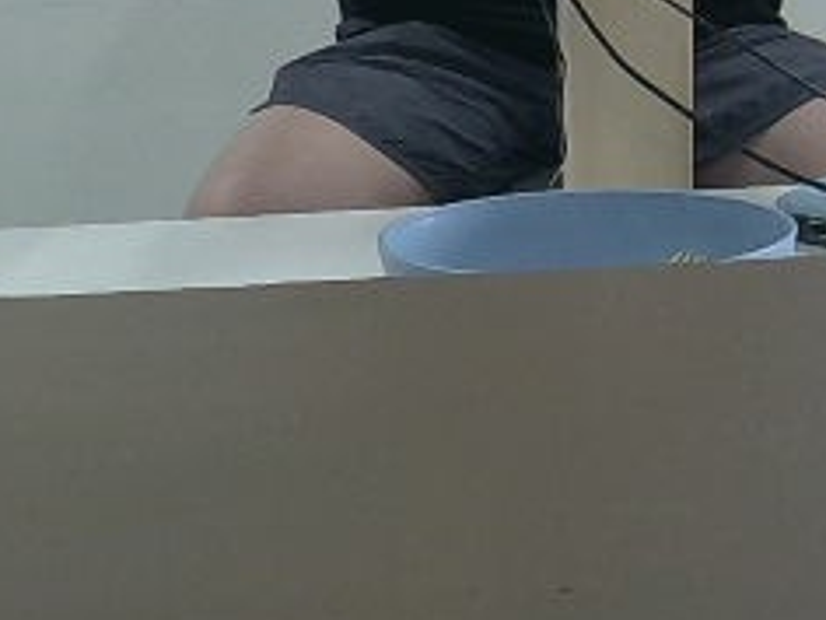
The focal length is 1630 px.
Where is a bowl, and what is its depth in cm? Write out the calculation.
Position in the image: (561, 225)
Endpoints: (379, 239), (788, 217)
Size in pixels = sqrt((788 - 379)**2 + (239 - 217)**2) = 410 px
True size ~ 19.7 cm
Distance from the camera = focal length * true size / size in pixels = 1630 * 19.7 / 410 = 78.3 cm
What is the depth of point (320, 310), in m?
0.649
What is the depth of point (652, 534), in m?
0.410
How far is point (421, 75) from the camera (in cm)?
149.6
